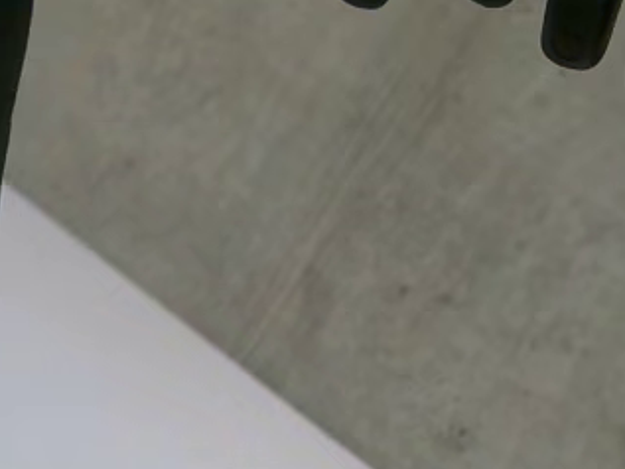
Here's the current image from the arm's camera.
The range from the camera to point (10, 363) is 54.8 cm.
The range from the camera to point (403, 192) is 69.7 cm.
The range from the camera to point (590, 278) is 63.7 cm.
The range from the camera to point (160, 347) is 69.2 cm.
The range from the camera to point (217, 16) is 76.7 cm.
